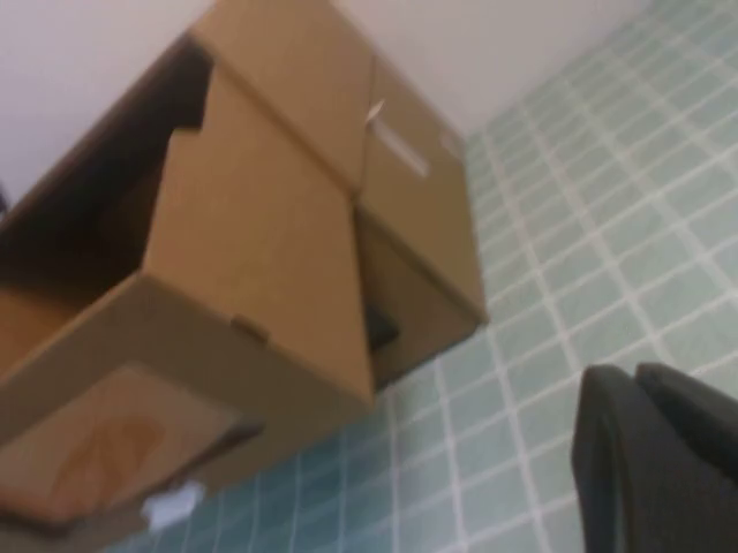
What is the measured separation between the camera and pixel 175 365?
283 millimetres

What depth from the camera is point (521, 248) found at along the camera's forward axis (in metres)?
0.537

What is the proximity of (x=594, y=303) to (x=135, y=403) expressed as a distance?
0.921 feet

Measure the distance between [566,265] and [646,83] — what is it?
0.206 meters

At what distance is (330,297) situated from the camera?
34.3 centimetres

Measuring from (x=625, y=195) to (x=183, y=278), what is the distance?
1.144 ft

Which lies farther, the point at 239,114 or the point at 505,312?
the point at 505,312

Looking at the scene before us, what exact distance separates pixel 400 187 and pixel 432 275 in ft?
0.286

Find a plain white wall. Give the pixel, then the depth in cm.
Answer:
[93,57], 72.5 cm

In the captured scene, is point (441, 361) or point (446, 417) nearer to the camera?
point (446, 417)

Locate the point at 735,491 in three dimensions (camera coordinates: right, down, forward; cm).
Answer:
(4.1, 2.2, 7.7)

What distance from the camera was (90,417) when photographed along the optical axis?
306 millimetres

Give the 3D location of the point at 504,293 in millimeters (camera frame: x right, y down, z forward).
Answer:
(107, 1, 511)

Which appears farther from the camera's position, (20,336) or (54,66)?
(54,66)

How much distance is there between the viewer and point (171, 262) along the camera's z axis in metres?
0.260

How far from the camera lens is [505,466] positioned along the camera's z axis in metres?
0.395

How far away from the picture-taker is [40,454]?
325 mm

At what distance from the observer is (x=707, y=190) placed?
435mm
